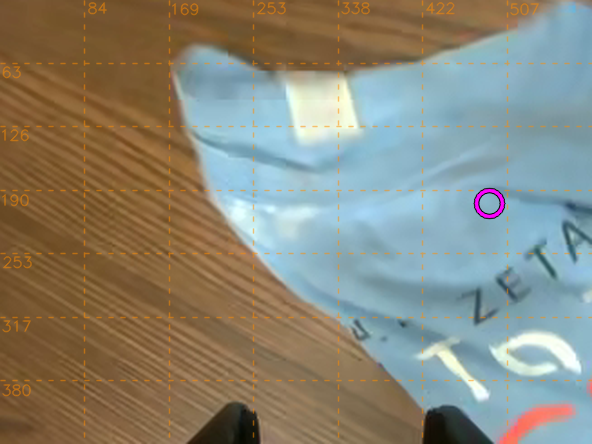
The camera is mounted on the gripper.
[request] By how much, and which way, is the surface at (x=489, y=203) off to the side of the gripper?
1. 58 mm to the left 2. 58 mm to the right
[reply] 2
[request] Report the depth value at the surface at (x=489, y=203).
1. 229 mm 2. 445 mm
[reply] 1
